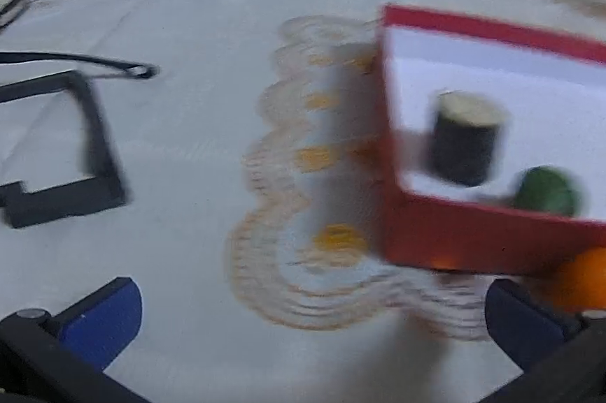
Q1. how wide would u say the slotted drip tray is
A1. I don't see a slotted drip tray.

Q2. How wide must the gripper open to fit around the dark cylinder?
A2. In reality, the dark cylinder is 0.029 m wide.

Q3. Depth estimate for the red tray located at x=492, y=236, please.
A3. As far as I can tell, the red tray located at x=492, y=236 is 0.167 m from the camera.

